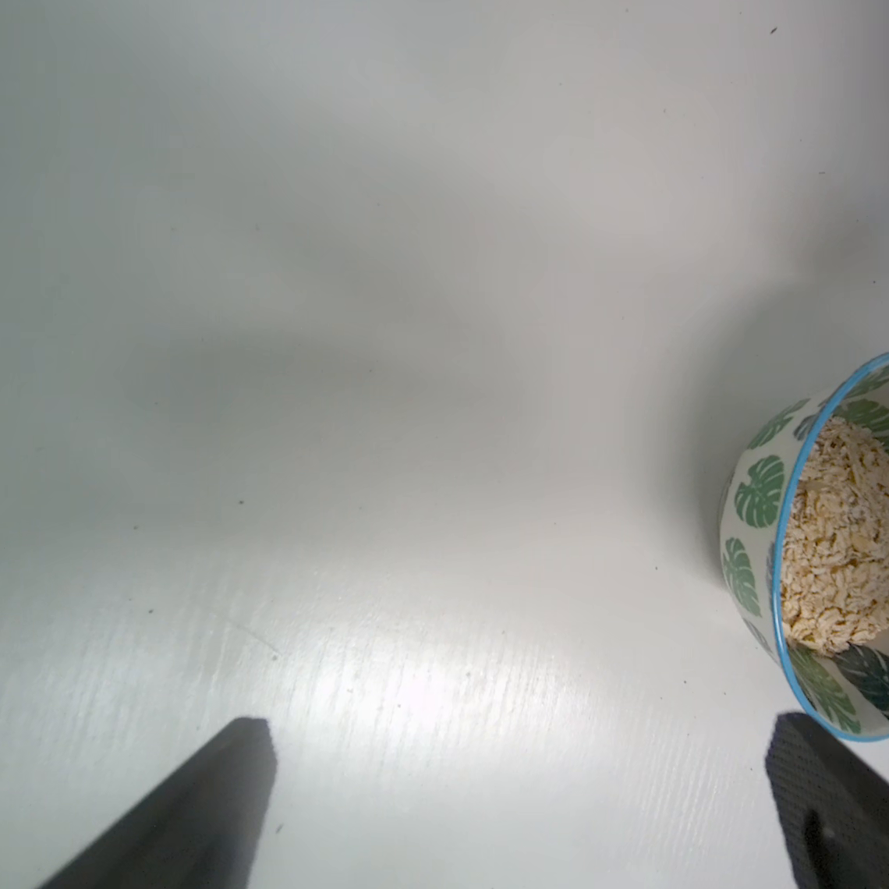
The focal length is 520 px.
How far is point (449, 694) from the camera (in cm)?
16.8
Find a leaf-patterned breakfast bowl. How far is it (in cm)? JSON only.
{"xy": [752, 493], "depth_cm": 16.9}
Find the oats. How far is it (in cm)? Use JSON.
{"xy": [840, 541], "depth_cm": 19.6}
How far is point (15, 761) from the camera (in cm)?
12.4
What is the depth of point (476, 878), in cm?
17.6
